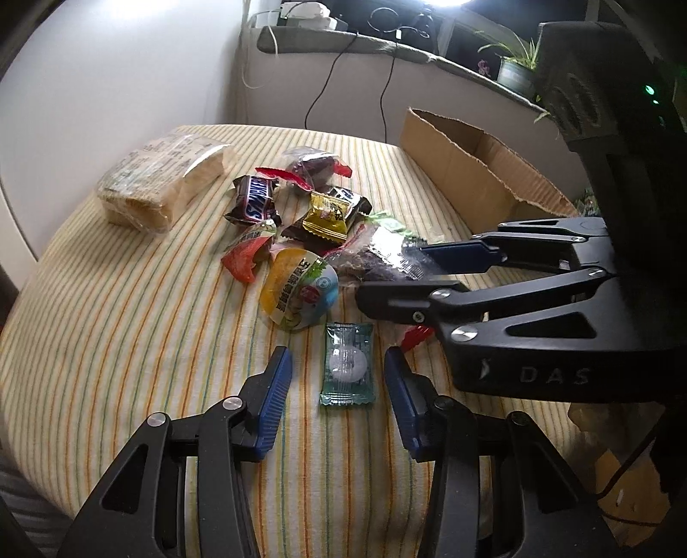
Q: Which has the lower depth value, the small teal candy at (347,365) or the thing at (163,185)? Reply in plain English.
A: Going with the small teal candy.
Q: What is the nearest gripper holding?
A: It isn't holding anything, though a small wrapped item lies between its jaws.
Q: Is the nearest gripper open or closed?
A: Open
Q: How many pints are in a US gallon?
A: 8 pints
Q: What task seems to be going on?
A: Picking up wrapped snacks
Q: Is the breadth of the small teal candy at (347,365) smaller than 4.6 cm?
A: Yes
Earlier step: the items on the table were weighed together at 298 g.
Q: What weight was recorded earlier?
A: The recorded weight was 298 g.
